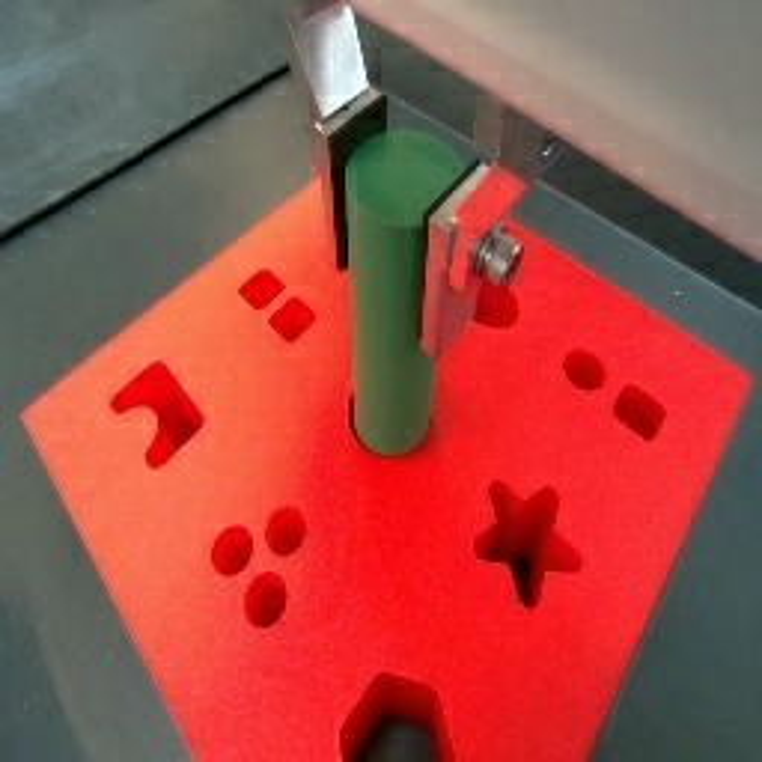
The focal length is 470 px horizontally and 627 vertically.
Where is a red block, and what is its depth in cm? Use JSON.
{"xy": [284, 584], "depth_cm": 16.4}
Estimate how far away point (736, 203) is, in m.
0.062
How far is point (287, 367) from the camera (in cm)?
21.0
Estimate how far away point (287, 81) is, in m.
0.441
